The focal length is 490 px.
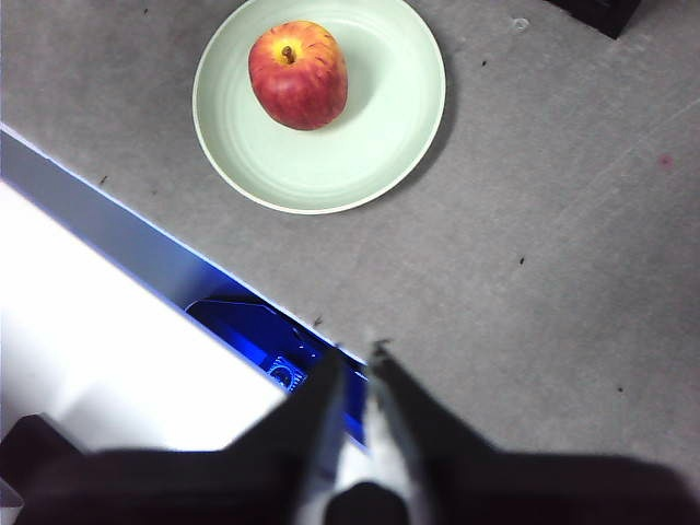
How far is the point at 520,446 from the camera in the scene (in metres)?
0.351

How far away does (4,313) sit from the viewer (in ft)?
1.289

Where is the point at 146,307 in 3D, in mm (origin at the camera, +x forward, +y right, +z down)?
(384, -165, 36)

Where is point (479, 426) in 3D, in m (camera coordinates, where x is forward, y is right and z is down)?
(0.356, 0.087, 0.119)

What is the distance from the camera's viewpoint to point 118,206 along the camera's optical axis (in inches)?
16.09

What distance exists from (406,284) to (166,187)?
212mm

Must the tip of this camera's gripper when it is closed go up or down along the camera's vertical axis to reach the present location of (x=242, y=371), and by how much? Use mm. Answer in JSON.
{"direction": "down", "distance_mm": 57}

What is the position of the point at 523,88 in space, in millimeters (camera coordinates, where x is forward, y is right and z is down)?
(396, 132, -138)

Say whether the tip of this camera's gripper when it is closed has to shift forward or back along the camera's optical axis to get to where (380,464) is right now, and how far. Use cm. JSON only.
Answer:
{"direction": "back", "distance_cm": 2.4}

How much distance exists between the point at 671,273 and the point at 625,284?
0.034m

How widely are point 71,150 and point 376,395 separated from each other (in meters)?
0.418

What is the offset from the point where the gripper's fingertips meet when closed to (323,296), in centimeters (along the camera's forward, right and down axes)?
(24.8, -2.7, 0.2)

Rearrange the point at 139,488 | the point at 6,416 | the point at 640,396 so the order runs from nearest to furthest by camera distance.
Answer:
the point at 139,488, the point at 640,396, the point at 6,416

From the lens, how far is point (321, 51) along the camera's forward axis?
0.341m

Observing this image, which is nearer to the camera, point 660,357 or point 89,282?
point 660,357

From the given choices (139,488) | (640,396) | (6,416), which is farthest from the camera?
(6,416)

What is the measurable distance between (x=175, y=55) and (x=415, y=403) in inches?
16.78

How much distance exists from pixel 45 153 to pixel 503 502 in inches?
18.83

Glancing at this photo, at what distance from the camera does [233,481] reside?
0.053 m

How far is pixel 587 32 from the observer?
0.399 m

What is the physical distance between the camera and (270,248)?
15.42 inches

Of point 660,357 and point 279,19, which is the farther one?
point 279,19

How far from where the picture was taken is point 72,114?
42.6 cm

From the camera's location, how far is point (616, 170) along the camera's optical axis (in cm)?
37.8

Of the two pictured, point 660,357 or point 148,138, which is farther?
point 148,138

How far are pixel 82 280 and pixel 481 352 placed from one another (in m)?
0.314

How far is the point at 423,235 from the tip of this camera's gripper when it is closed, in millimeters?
259
